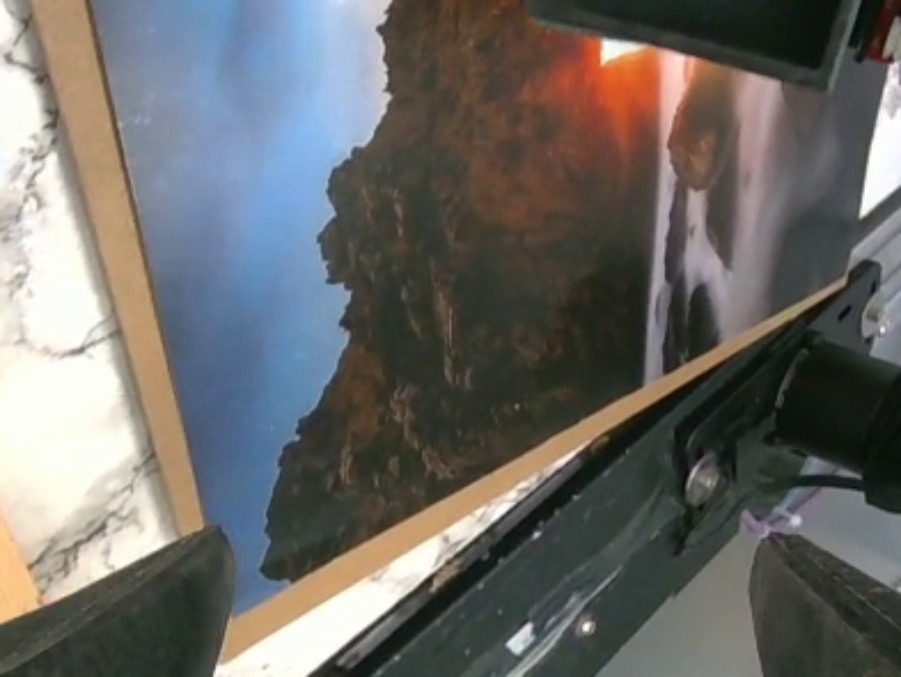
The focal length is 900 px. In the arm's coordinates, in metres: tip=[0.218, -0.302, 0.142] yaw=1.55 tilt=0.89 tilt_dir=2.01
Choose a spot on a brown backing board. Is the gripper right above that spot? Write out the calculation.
Brown backing board: pixel (97, 145)
Going straight down, the gripper lands at: (139, 354)
Offset right in the picture ≈ 0.001 m
Offset up in the picture ≈ 0.050 m
Picture right, in the arm's axes = (cos(yaw), sin(yaw)) = (cos(1.55), sin(1.55)) = (0.021, 1.000)
Picture up, in the arm's axes = (-sin(yaw), cos(yaw)) = (-1.000, 0.021)
Move = offset right · picture right + offset up · picture up = 0.001 · (0.021, 1.000) + 0.050 · (-1.000, 0.021) = (-0.050, 0.002) m
Goal = tip + move = (0.218, -0.302) + (-0.050, 0.002) = (0.168, -0.300) m
Length of the move = √((-0.050)² + 0.002²) = 0.050 m
Lined up (within 0.02 m)? 0.050 ≥ 0.02, so no
